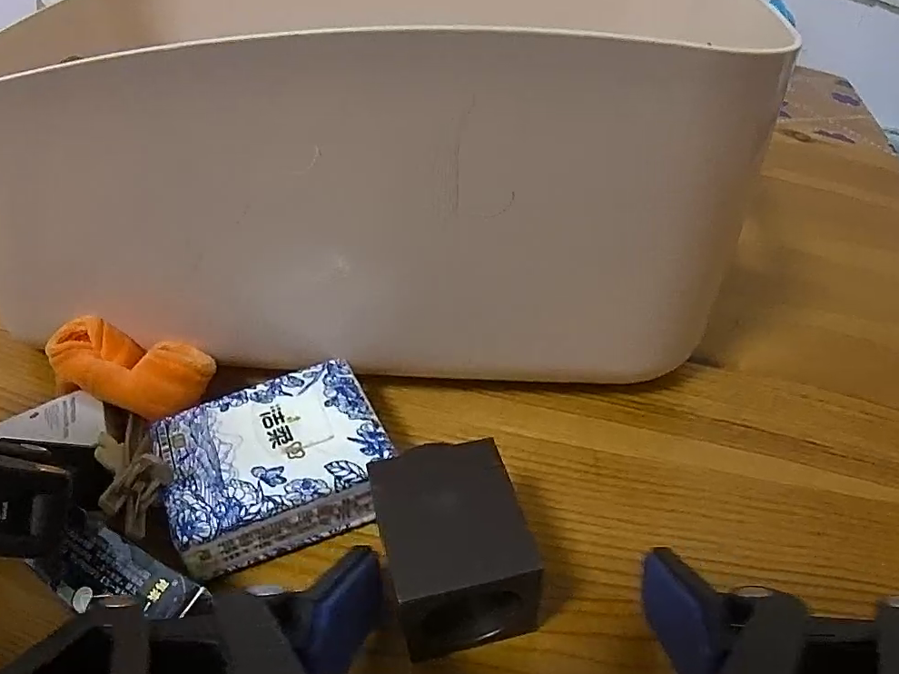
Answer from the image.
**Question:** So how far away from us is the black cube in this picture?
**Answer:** About 14.3 cm.

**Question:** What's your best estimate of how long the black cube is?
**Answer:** About 5.0 cm.

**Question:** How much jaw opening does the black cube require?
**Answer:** About 3.2 cm.

